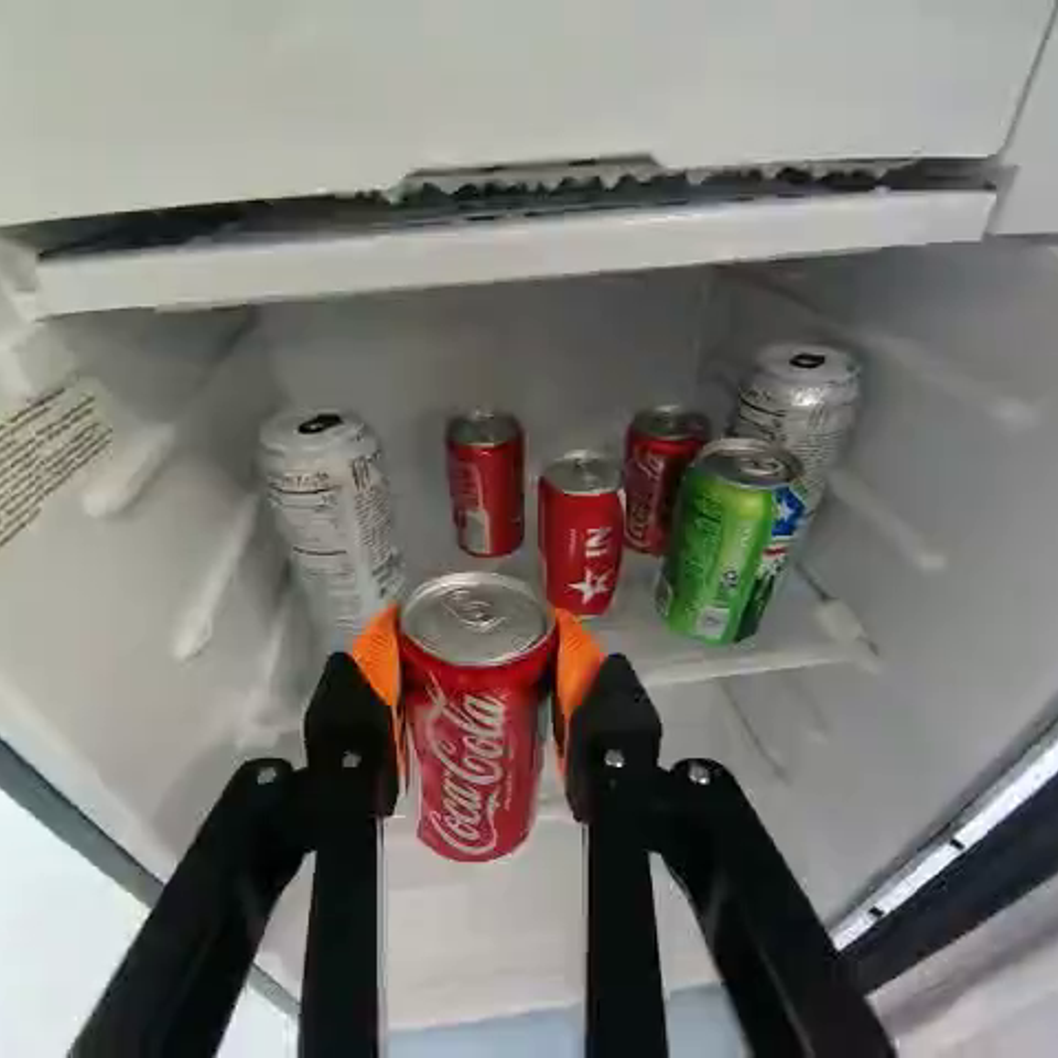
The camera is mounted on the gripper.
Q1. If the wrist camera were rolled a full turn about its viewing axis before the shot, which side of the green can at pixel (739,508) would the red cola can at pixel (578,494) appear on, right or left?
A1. Left.

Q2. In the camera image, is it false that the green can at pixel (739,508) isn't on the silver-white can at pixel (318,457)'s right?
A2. Yes.

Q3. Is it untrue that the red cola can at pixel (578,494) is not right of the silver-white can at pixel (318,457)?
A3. Yes.

